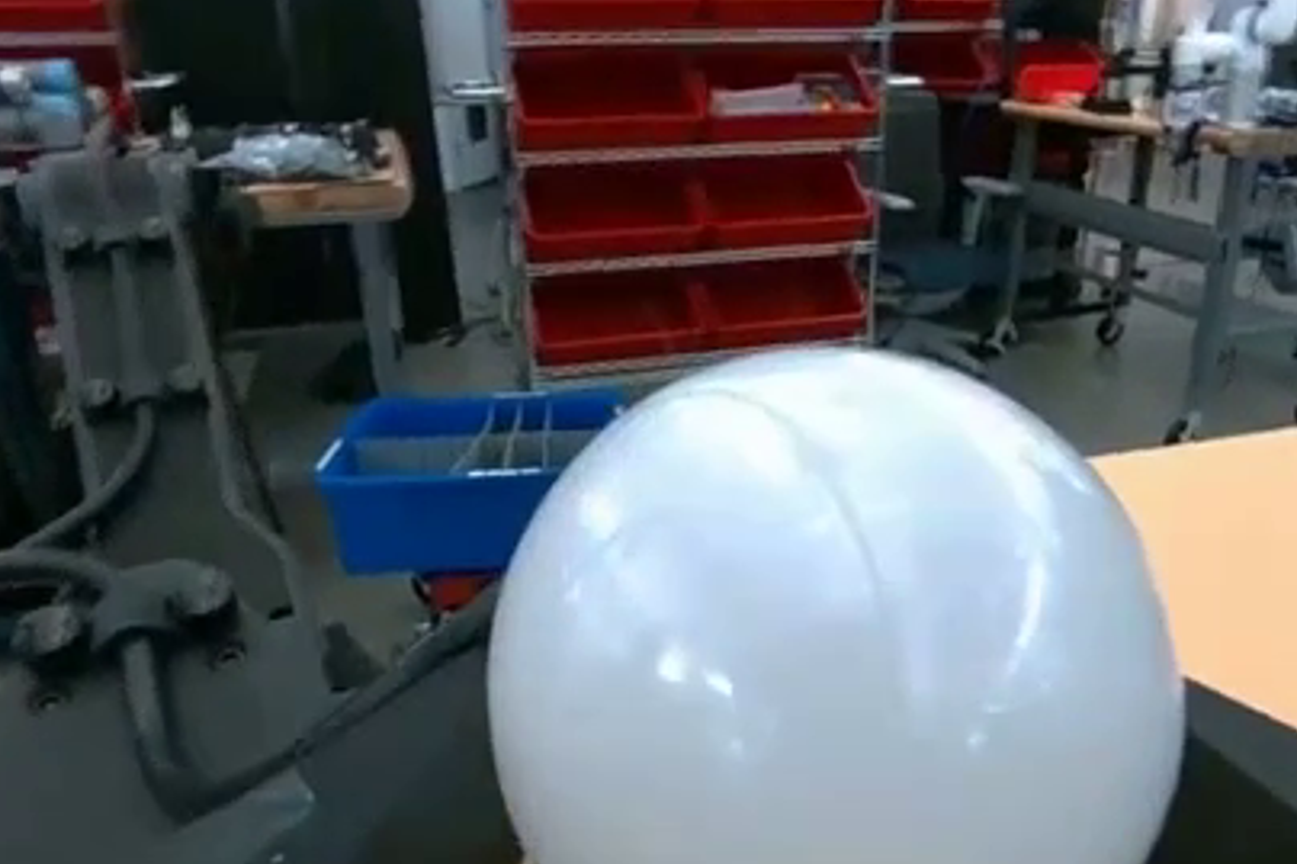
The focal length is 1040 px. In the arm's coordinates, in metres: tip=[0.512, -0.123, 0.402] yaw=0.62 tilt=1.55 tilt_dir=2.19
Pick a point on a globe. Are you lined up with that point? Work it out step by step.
Globe: pixel (836, 688)
Going straight down, the gripper lands: below the image
Offset right in the image ≈ -0.002 m
Offset up in the image ≈ -0.038 m, after correcting for the viewing angle (in raw pixels, the point is above the landing spot)
Image right, in the arm's axes = (cos(yaw), sin(yaw)) = (cos(0.62), sin(0.62)) = (0.814, 0.581)
Image up, in the arm's axes = (-sin(yaw), cos(yaw)) = (-0.581, 0.814)
Move = offset right · image right + offset up · image up = -0.002 · (0.814, 0.581) + (-0.038) · (-0.581, 0.814) = (0.020, -0.032) m
Target = tip + move = (0.512, -0.123) + (0.020, -0.032) = (0.532, -0.155) m
Distance to move = √(0.020² + (-0.032)²) = 0.038 m
Lined up (within 0.02 m)? 0.038 ≥ 0.02, so no
